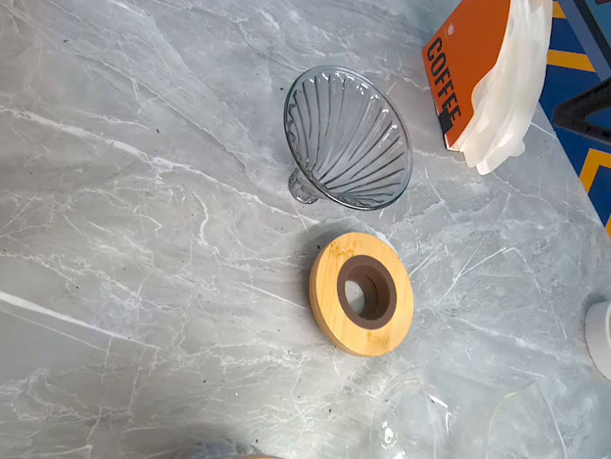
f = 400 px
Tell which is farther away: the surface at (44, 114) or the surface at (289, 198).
the surface at (289, 198)
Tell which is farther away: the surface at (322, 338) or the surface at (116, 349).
the surface at (322, 338)
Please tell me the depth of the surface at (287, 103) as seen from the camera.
289 mm
